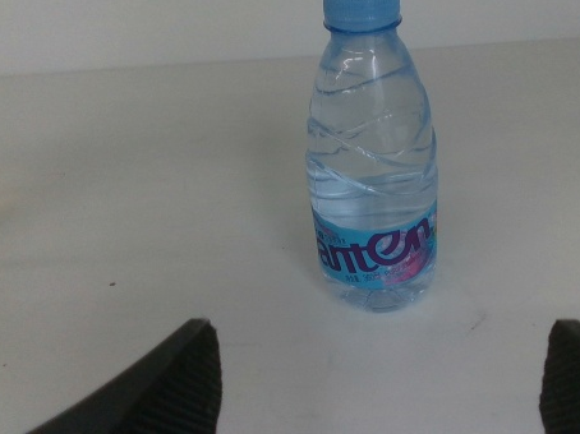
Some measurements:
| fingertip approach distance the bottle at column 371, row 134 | 14.9 cm |
